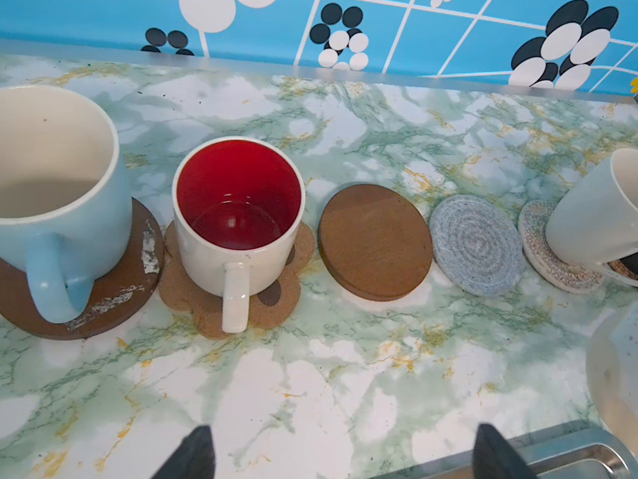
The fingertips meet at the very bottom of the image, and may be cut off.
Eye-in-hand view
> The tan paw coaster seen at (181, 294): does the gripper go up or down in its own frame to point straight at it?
In the gripper's own frame, pointing straight at the tan paw coaster seen at (181, 294) requires the gripper to move down.
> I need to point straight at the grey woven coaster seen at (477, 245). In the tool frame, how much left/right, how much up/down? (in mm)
Aligning the claw with the grey woven coaster seen at (477, 245) in the end effector's frame takes 142 millimeters right and 112 millimeters down.
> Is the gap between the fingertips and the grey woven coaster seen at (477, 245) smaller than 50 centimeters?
Yes.
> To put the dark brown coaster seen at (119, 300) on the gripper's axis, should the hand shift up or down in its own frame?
For pointing at the dark brown coaster seen at (119, 300), the required vertical shift in gripper coordinates is down.
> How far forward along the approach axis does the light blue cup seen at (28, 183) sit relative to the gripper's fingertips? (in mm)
Around 174 millimeters to go.
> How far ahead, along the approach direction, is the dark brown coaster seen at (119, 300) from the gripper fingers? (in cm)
17.0 centimeters more.
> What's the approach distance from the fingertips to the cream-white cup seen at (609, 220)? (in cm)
Approximately 24.9 centimeters.
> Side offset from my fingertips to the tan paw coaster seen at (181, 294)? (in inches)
4.7 inches left, more or less.
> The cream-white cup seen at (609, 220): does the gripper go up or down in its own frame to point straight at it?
To aim directly at the cream-white cup seen at (609, 220), the end effector must shift, in its own frame, down.
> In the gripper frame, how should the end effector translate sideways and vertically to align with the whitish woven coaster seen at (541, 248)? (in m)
Move the gripper 0.218 meters right and 0.126 meters down.
